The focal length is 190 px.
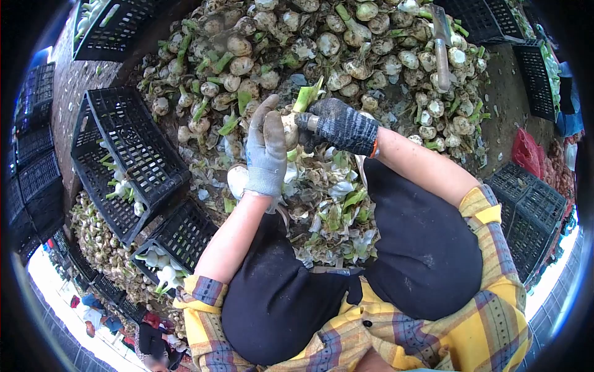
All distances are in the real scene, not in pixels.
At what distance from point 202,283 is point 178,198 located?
498 millimetres

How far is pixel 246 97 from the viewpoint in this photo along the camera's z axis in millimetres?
418

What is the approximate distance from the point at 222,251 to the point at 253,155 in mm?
143

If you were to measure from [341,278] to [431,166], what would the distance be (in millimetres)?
300

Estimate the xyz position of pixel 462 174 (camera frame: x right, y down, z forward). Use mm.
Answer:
(236, -14, 199)

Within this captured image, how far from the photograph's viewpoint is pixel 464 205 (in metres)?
0.187

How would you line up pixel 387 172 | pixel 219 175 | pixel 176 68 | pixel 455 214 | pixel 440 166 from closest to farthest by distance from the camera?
pixel 455 214 → pixel 440 166 → pixel 387 172 → pixel 176 68 → pixel 219 175

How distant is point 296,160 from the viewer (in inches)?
17.45

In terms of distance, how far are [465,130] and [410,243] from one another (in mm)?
450

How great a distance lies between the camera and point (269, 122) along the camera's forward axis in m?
0.241

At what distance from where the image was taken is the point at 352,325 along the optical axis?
0.183 metres

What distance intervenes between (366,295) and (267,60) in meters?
0.558

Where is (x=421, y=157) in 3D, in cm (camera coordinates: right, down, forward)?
(16.8, -3.6, 22.1)

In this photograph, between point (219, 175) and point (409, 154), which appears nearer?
point (409, 154)

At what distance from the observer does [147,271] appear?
508 millimetres

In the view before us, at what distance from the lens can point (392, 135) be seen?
23.1cm

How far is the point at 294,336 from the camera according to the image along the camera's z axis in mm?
162

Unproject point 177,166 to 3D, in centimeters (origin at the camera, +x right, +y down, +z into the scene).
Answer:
(-38.5, -5.6, 51.5)

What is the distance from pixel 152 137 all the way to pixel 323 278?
0.630m

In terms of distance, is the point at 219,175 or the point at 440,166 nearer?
the point at 440,166

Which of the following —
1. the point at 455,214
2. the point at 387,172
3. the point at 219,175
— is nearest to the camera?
the point at 455,214

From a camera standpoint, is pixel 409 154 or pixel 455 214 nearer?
pixel 455 214

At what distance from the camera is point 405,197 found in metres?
0.246
